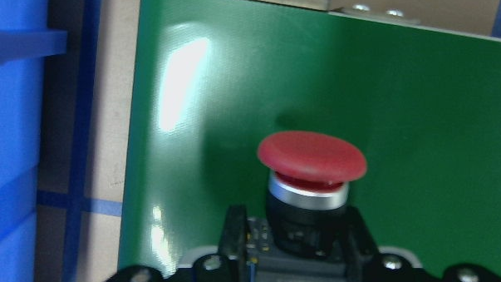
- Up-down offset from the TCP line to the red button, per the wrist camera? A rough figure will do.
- Estimate: 4 centimeters up.
